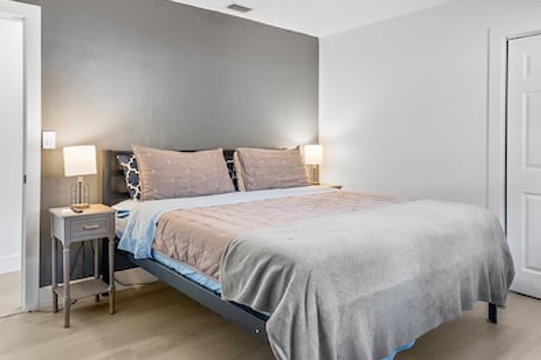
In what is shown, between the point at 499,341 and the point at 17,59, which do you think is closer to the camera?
the point at 499,341

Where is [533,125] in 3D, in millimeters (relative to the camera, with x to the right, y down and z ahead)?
(2133, -459, 3342)

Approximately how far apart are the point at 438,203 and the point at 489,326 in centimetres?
87

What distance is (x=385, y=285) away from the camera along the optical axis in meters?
1.89

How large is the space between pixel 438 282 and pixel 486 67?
7.53 ft

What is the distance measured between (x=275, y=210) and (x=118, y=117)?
169cm

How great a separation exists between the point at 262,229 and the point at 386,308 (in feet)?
2.25

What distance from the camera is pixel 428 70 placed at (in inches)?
156

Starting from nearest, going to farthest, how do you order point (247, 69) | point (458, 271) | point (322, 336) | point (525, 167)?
1. point (322, 336)
2. point (458, 271)
3. point (525, 167)
4. point (247, 69)

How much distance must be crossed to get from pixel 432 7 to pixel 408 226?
270cm

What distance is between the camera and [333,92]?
4.94 metres

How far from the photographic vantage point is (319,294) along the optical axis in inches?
64.3

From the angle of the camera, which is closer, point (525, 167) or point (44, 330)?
point (44, 330)

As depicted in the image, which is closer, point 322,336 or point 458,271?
point 322,336

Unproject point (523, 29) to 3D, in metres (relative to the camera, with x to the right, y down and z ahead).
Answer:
(2.07, -1.24, 3.29)

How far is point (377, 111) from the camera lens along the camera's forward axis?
4.46m

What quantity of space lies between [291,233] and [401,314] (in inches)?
25.1

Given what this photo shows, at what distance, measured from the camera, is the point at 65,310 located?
2.73m

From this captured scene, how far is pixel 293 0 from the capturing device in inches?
146

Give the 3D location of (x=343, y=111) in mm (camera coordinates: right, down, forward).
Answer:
(871, -843, 4839)

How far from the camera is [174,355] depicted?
2.41 m

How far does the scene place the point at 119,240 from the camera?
301 cm

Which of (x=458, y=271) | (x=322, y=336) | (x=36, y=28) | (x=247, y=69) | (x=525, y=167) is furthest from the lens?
(x=247, y=69)
